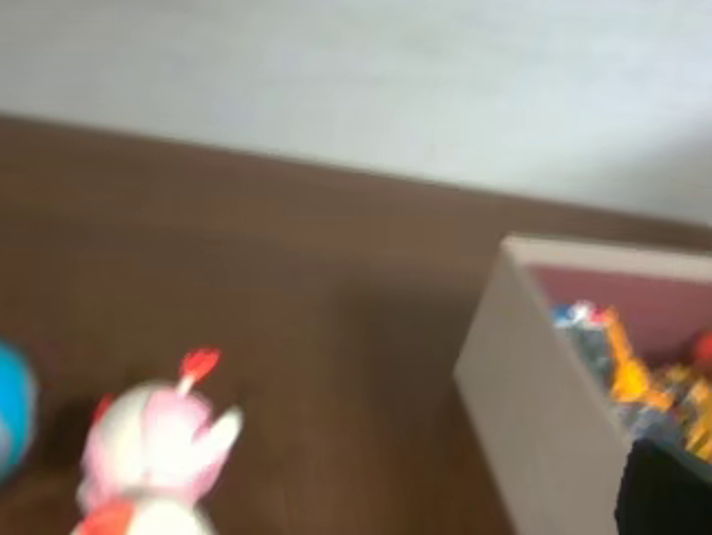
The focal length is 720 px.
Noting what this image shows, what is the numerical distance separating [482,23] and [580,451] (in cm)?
40.0

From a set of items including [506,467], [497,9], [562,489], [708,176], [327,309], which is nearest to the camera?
[562,489]

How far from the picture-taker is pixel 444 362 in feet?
1.42

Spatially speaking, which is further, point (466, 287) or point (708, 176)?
point (708, 176)

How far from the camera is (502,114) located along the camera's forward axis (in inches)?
24.81

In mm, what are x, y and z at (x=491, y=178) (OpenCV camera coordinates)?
(120, -81, 662)

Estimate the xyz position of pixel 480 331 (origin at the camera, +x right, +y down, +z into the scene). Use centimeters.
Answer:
(6.5, 3.4, 39.6)

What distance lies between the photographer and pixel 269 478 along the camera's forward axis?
0.33 meters

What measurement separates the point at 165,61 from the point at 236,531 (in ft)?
1.35

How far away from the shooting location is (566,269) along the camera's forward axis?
39.1cm

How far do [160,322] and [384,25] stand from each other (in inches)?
12.54

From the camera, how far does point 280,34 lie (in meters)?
0.58

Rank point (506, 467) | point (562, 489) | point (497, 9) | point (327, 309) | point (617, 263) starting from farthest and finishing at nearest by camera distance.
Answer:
point (497, 9), point (327, 309), point (617, 263), point (506, 467), point (562, 489)

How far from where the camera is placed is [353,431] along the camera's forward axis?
0.37 metres

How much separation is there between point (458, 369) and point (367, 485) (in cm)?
10.5

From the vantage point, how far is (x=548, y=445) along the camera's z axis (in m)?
0.32

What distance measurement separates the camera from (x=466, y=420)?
396 mm

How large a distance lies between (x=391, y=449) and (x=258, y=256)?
0.577ft

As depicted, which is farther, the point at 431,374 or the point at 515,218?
the point at 515,218

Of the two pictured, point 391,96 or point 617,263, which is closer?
point 617,263

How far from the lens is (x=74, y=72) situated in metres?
0.58

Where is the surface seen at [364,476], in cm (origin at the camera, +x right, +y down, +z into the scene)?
(0.3, 9.8, 34.7)

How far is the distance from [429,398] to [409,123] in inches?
11.69
